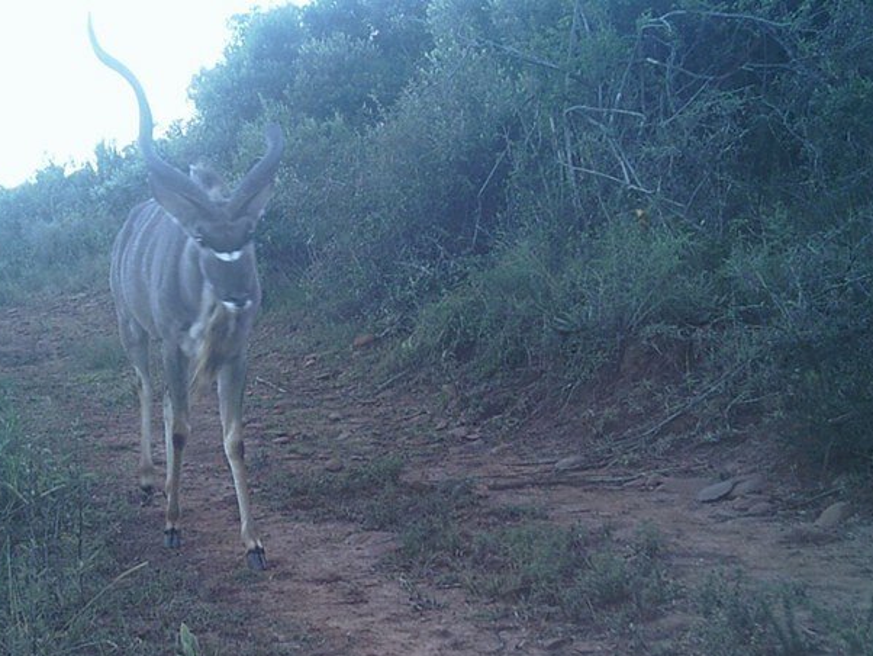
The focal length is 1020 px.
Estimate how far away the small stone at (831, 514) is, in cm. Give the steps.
Edge pixels: (818, 526), (849, 503)
True span ≈ 20.3 cm
Span in pixels = √((849 − 818)² + (526 − 503)²) = 39 px
Depth = focal length × true span / span in pixels = 1020 × 20.3 / 39 = 530.9 cm
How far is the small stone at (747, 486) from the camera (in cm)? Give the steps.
Edge pixels: (733, 489), (766, 485)
True span ≈ 20.1 cm
Span in pixels = √((766 − 733)² + (489 − 485)²) = 33 px
Depth = focal length × true span / span in pixels = 1020 × 20.1 / 33 = 621.3 cm
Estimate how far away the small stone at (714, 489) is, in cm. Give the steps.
Edge pixels: (696, 498), (735, 487)
True span ≈ 23.9 cm
Span in pixels = √((735 − 696)² + (498 − 487)²) = 41 px
Depth = focal length × true span / span in pixels = 1020 × 23.9 / 41 = 594.6 cm
